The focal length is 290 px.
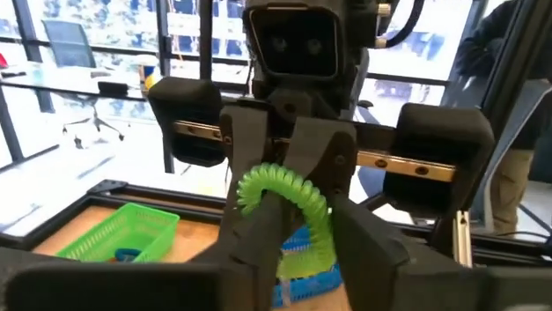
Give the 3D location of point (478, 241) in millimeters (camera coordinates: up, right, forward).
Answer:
(-177, 415, 573)

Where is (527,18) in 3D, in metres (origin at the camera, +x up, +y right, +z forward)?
(0.186, 0.344, 0.384)

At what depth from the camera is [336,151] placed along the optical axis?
14.0cm

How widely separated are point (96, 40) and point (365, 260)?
12.598ft

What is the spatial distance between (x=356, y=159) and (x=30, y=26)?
419.1 centimetres

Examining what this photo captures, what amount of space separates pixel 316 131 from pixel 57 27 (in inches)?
141.88

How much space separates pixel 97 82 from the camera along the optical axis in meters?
1.888

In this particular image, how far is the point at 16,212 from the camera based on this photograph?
181.8 centimetres

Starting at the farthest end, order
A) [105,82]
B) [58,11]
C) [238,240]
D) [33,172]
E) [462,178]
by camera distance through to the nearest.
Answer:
[58,11]
[33,172]
[105,82]
[462,178]
[238,240]

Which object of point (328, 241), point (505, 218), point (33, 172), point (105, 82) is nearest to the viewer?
point (328, 241)

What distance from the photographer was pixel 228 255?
6.1 centimetres

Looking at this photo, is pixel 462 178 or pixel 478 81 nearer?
pixel 462 178

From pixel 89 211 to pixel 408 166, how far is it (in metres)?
0.651

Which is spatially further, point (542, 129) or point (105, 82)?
point (105, 82)

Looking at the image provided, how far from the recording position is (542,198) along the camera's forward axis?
2494mm

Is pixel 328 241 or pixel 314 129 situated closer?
pixel 328 241

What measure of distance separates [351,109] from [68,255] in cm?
47.2

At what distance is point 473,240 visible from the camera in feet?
1.886

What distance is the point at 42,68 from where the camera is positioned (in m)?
2.230

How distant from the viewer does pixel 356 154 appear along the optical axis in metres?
0.142

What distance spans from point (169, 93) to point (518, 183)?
168.8 centimetres

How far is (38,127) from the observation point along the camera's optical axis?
119.54 inches

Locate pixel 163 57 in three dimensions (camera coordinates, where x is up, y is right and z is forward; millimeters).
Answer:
(1053, -1213, 3074)
